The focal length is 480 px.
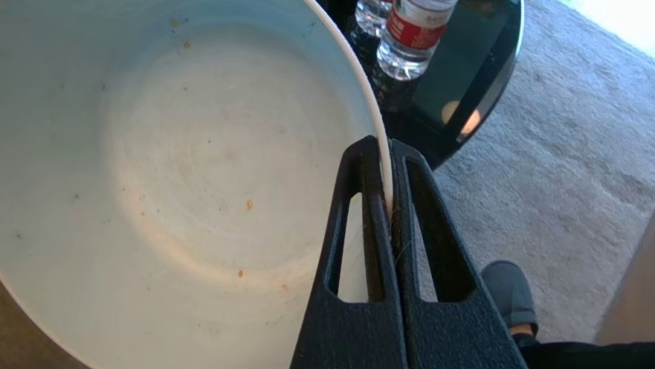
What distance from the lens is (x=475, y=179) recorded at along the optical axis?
1050 mm

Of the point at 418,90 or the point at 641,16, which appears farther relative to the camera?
the point at 641,16

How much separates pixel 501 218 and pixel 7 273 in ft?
3.245

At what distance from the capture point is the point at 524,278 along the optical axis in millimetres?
931

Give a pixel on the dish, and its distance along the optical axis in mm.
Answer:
[164, 155], 172 mm

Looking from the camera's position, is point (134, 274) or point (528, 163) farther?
point (528, 163)

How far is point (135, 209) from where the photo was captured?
0.172 metres

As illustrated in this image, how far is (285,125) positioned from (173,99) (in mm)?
41

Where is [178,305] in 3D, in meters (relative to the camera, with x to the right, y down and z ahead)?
(-0.050, 0.040, 0.161)

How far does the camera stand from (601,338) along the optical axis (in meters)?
0.938

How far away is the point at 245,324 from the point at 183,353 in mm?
22

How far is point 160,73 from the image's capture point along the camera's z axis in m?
0.163

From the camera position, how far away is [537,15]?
1.330m

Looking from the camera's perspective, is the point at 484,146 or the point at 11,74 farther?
the point at 484,146

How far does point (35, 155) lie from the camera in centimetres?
14.9

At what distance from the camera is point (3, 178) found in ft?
0.462

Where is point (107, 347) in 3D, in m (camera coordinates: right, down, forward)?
(-0.064, 0.047, 0.142)

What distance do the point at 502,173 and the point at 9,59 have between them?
1.049 metres
